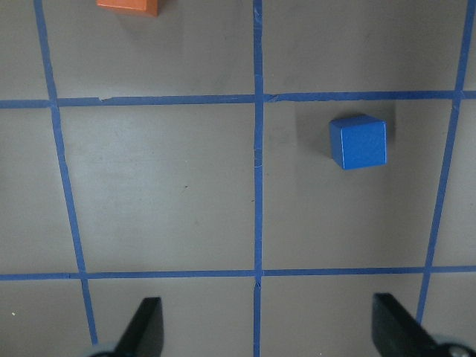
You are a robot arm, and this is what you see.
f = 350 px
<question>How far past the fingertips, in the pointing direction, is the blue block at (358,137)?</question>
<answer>That'd be 22.5 centimetres.</answer>
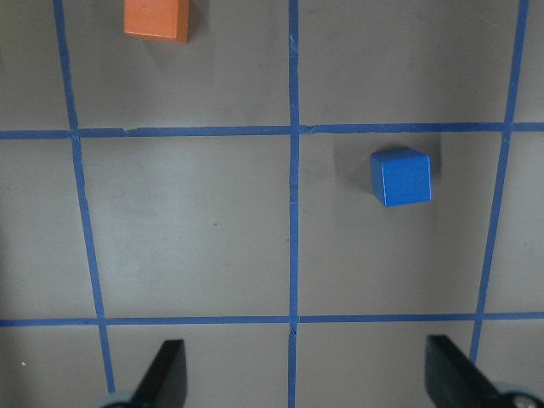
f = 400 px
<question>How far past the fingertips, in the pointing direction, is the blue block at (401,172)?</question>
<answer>That'd be 25.0 centimetres.</answer>
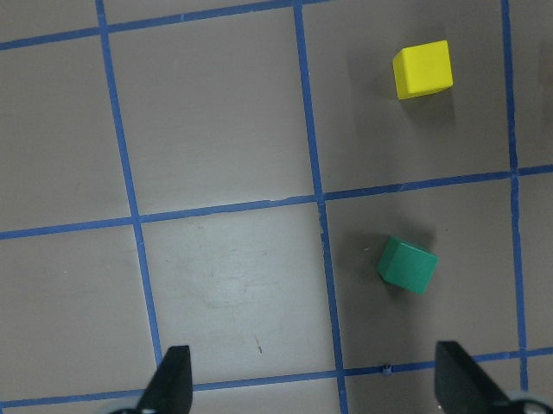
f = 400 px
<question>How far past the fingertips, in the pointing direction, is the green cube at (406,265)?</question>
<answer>That'd be 30.1 centimetres.</answer>
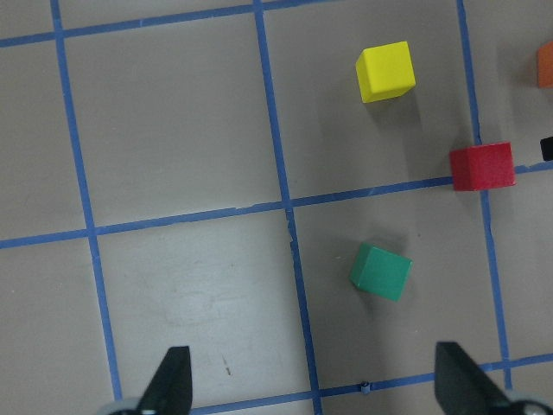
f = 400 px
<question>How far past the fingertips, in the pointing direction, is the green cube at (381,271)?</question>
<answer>That'd be 27.8 centimetres.</answer>
